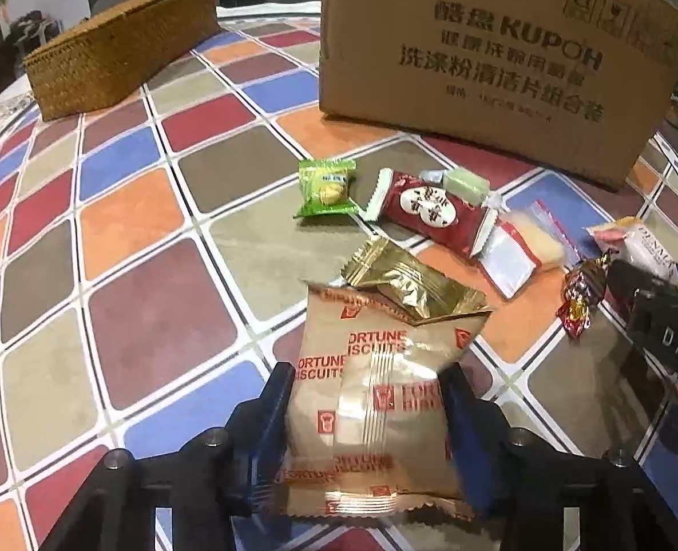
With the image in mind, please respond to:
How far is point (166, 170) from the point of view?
0.673ft

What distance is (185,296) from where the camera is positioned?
150 mm

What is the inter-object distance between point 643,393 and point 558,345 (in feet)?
0.19

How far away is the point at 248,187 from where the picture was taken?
192 millimetres

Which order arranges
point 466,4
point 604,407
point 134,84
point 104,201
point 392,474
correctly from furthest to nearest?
point 134,84 > point 104,201 > point 466,4 > point 604,407 > point 392,474

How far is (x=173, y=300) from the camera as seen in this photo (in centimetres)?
14.9

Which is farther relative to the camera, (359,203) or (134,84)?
(134,84)

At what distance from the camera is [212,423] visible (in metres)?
0.12

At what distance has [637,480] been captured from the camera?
47 mm

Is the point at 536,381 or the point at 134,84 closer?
the point at 536,381

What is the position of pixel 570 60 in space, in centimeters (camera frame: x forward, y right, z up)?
(14.3, 13.1, 12.7)

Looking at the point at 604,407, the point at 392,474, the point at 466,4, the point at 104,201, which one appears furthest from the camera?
the point at 104,201

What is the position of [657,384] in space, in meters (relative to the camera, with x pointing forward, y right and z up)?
(0.117, 0.160, -0.056)

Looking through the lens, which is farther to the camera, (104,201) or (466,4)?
(104,201)

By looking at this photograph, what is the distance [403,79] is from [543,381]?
0.19m

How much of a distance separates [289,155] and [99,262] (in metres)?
0.13

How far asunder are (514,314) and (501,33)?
155 millimetres

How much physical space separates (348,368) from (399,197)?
9.1 centimetres

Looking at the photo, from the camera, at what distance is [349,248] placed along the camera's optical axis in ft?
0.54

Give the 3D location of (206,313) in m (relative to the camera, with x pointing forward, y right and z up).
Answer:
(0.145, -0.058, -0.016)

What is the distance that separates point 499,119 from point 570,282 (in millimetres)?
116

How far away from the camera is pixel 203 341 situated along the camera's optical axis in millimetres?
138

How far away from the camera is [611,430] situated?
0.11 m
